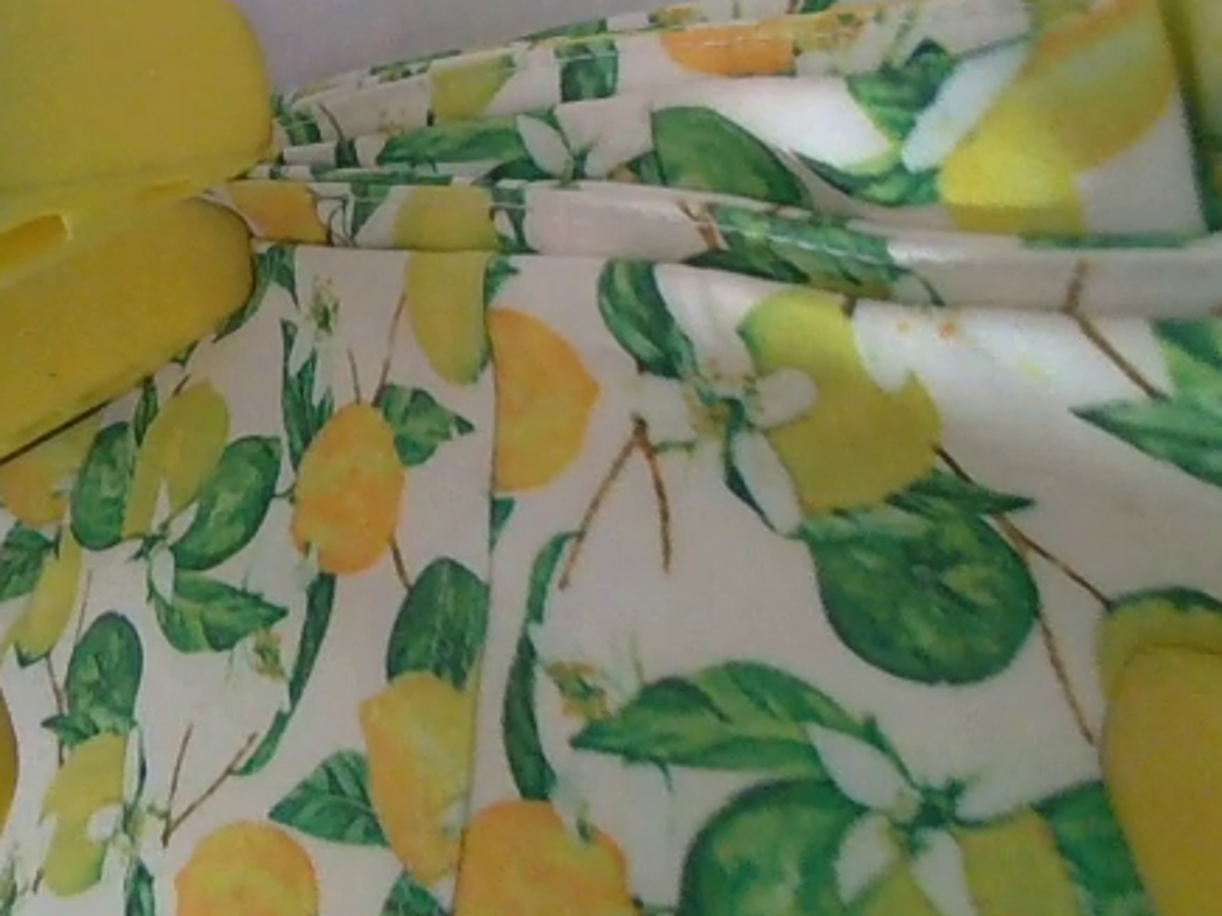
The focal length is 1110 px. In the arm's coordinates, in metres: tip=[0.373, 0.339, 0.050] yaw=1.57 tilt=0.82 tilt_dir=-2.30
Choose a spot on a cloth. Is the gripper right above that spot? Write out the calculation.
Cloth: pixel (641, 560)
Where the gripper would land: (671, 666)
Error right in the image ≈ -0.005 m
Error up in the image ≈ 0.009 m
Image right, in the arm's axes = (cos(yaw), sin(yaw)) = (cos(1.57), sin(1.57)) = (0.001, 1.000)
Image up, in the arm's axes = (-sin(yaw), cos(yaw)) = (-1.000, 0.001)
Move = error right × image right + error up × image up = -0.005 × (0.001, 1.000) + 0.009 × (-1.000, 0.001) = (-0.009, -0.005) m
Goal = tip + move = (0.373, 0.339) + (-0.009, -0.005) = (0.364, 0.334) m
Length of the move = √((-0.009)² + (-0.005)²) = 0.010 m
Lined up (within 0.02 m)? 0.010 < 0.02, so yes
